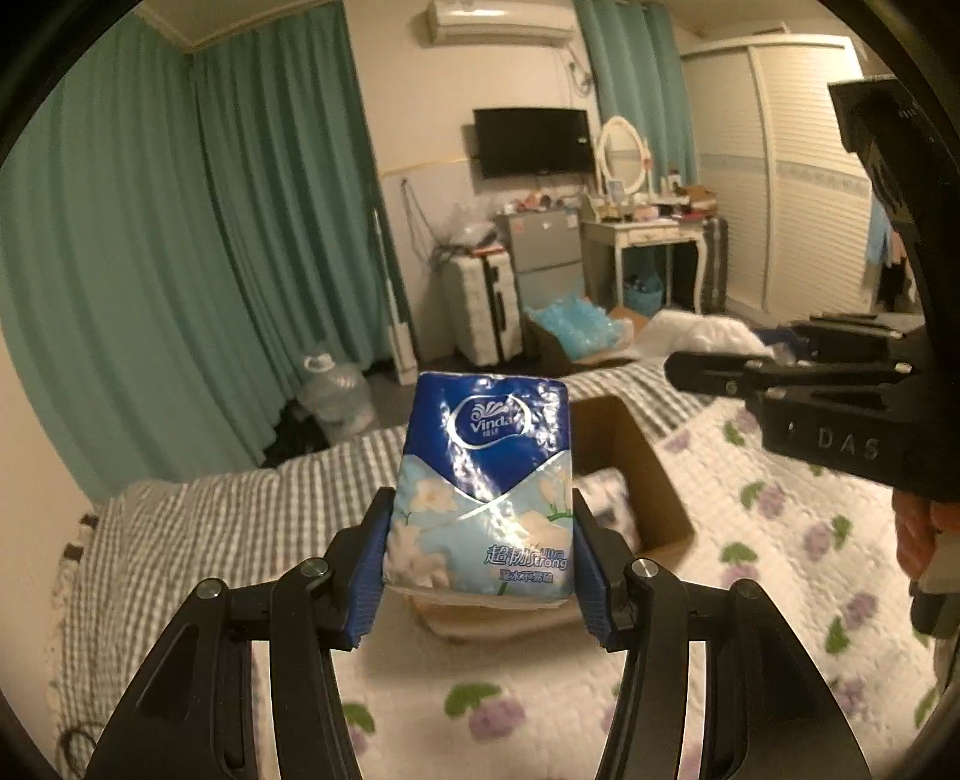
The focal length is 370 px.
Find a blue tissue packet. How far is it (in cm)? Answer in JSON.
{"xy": [481, 524], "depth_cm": 9.4}
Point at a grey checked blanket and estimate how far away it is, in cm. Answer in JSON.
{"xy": [241, 529], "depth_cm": 38.6}
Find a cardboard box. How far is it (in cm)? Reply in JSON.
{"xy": [605, 431], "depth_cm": 36.7}
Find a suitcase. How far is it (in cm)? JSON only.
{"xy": [478, 285], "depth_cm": 167.8}
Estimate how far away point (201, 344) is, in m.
1.19
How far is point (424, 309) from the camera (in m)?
2.08
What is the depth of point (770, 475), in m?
0.33
